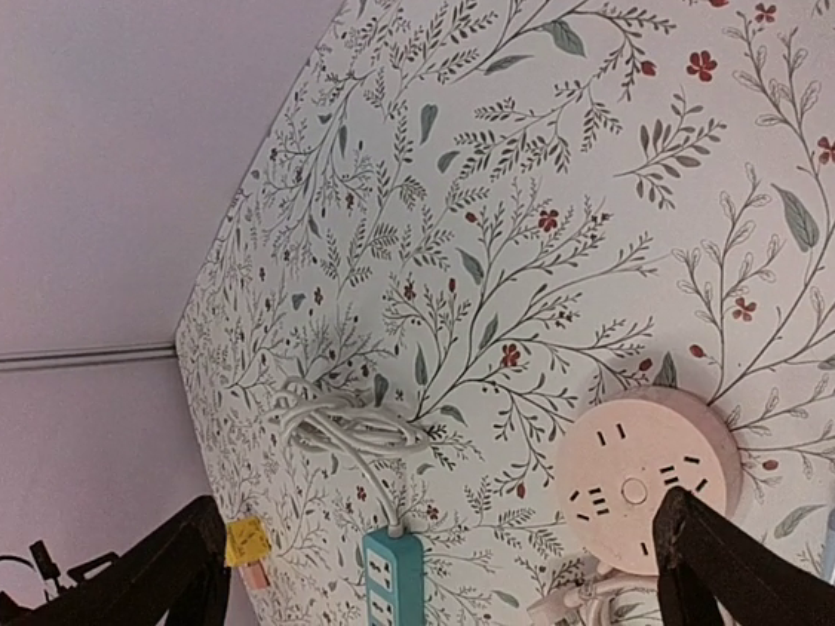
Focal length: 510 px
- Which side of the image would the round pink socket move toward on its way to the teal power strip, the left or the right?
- Left.
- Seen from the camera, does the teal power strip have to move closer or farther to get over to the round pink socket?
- Closer.
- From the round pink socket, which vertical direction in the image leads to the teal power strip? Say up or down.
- Down.
